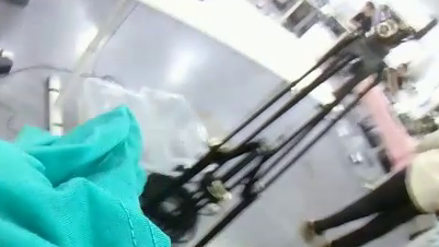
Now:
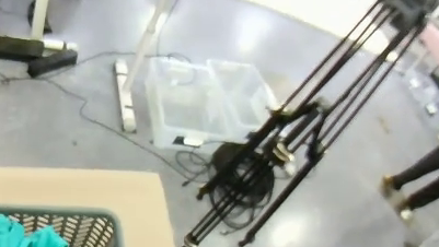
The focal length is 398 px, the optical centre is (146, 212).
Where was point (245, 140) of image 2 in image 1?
[175, 173]
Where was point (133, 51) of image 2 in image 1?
[68, 69]
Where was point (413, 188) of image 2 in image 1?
[335, 234]
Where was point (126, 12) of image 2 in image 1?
[67, 28]
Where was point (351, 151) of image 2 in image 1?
[276, 193]
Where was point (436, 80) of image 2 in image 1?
[364, 130]
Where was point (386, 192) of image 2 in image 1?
[308, 237]
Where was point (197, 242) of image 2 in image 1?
out of view
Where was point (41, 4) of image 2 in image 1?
out of view
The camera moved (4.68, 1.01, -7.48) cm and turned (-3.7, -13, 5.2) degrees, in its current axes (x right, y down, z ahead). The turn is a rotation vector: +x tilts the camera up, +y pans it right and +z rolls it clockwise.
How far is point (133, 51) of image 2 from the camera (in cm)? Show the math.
Match in image 1: (68, 69)
Lens distortion: too large to triangulate
Depth by eye ≈ 220.6 cm
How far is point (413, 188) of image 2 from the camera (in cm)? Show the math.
Match in image 1: (335, 234)
Lens distortion: too large to triangulate
Depth by eye ≈ 248.1 cm
